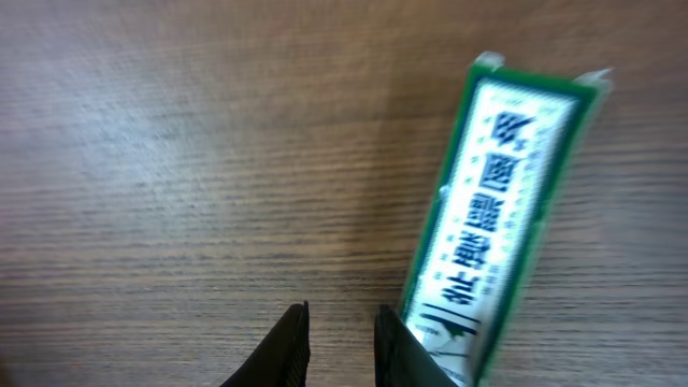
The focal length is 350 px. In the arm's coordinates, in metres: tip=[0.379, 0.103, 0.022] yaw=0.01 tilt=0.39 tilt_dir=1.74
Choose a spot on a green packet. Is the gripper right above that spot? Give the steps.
Green packet: pixel (527, 111)
Where the gripper would land: (346, 284)
Gap right in the picture ≈ 0.049 m
Gap up in the picture ≈ 0.057 m
Picture right, in the arm's axes = (cos(yaw), sin(yaw)) = (cos(0.01), sin(0.01)) = (1.000, 0.010)
Picture up, in the arm's axes = (-sin(yaw), cos(yaw)) = (-0.010, 1.000)
Move = gap right × picture right + gap up × picture up = 0.049 × (1.000, 0.010) + 0.057 × (-0.010, 1.000) = (0.048, 0.057) m
New position = tip + move = (0.379, 0.103) + (0.048, 0.057) = (0.427, 0.160) m
Distance to move = √(0.048² + 0.057²) = 0.075 m
Lined up (within 0.02 m)? 0.075 ≥ 0.02, so no
